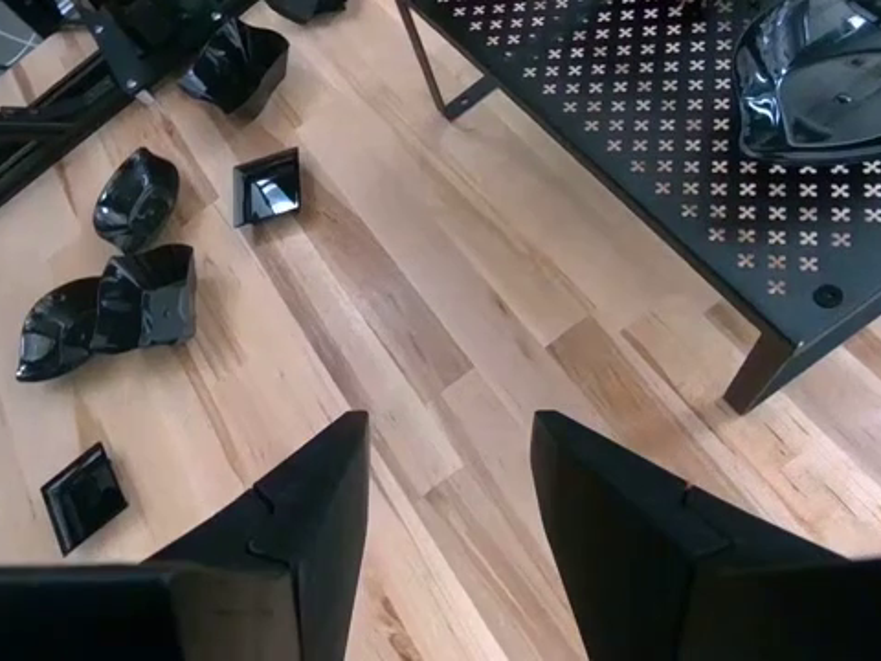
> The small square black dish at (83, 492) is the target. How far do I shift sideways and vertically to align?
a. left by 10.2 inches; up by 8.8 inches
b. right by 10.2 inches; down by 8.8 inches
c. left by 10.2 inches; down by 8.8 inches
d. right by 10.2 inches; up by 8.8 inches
c. left by 10.2 inches; down by 8.8 inches
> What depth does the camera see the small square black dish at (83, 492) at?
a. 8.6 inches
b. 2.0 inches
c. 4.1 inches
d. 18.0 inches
d. 18.0 inches
